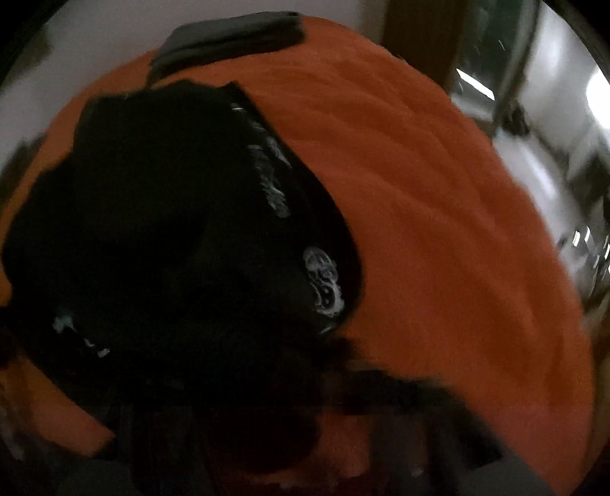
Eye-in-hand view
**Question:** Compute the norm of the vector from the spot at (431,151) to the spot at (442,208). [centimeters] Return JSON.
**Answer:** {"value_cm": 8.4}

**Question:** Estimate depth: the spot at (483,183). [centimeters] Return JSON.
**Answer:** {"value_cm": 19.8}

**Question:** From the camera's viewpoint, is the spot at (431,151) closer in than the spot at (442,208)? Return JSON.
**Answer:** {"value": false}

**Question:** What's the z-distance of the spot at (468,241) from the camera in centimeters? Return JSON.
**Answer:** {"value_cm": 16.8}

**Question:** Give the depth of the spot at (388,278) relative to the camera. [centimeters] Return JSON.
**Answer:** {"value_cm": 15.6}

